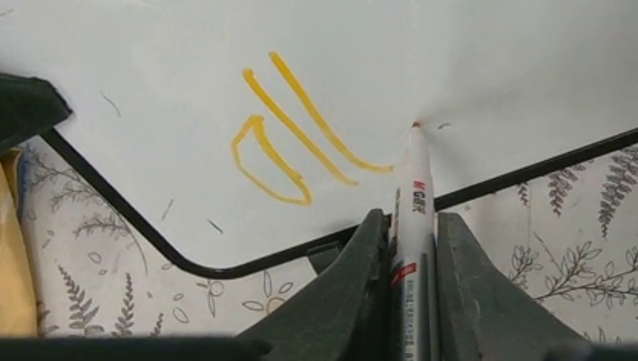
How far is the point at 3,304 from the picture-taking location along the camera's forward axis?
33.8cm

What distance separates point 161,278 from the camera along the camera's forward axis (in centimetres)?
31.2

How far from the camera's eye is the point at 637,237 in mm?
216

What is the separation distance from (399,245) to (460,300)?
0.04 metres

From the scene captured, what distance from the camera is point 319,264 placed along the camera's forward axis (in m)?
0.23

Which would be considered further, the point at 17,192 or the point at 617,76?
the point at 17,192

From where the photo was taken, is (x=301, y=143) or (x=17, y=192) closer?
(x=301, y=143)

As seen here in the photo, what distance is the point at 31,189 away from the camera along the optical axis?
0.37 metres

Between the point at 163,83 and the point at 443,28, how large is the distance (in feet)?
0.29

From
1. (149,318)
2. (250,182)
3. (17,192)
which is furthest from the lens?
(17,192)

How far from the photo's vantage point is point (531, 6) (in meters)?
0.18

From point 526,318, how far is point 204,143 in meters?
0.16

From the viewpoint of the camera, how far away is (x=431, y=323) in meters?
0.11

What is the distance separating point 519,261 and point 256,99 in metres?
0.11

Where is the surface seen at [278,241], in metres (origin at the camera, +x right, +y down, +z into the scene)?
(-0.014, 0.022, 0.252)

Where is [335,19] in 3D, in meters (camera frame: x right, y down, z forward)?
(0.005, -0.046, 0.189)

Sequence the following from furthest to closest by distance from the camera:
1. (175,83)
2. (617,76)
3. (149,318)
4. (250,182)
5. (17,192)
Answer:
1. (17,192)
2. (149,318)
3. (250,182)
4. (175,83)
5. (617,76)

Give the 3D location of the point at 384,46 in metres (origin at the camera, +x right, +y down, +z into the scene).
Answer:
(0.019, -0.039, 0.193)

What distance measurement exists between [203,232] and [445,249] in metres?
0.15

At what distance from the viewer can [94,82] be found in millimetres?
218

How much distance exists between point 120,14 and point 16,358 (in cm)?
17.8

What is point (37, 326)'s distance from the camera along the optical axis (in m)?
0.34

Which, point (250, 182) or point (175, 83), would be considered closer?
point (175, 83)
